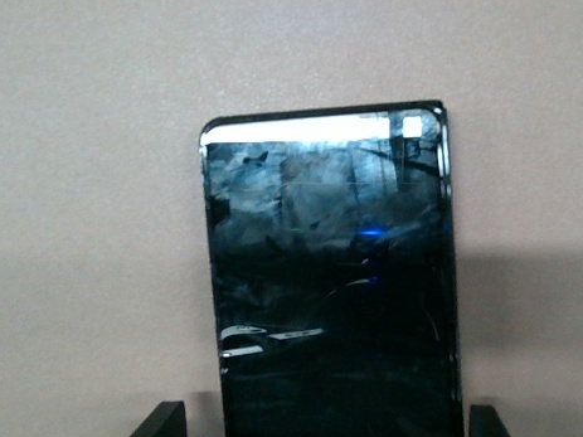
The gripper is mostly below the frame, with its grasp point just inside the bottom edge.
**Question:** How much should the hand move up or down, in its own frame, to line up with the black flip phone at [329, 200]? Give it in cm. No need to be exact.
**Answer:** Jog 7 centimeters up.

